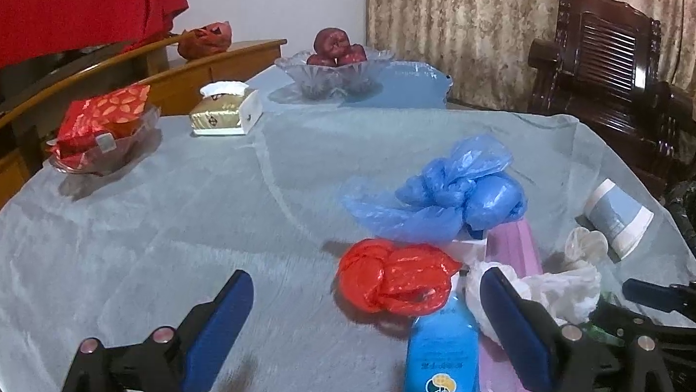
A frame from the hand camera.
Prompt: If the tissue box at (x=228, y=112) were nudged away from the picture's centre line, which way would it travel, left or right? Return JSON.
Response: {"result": "left"}

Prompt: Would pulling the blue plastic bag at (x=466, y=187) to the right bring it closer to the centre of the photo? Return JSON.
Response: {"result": "no"}

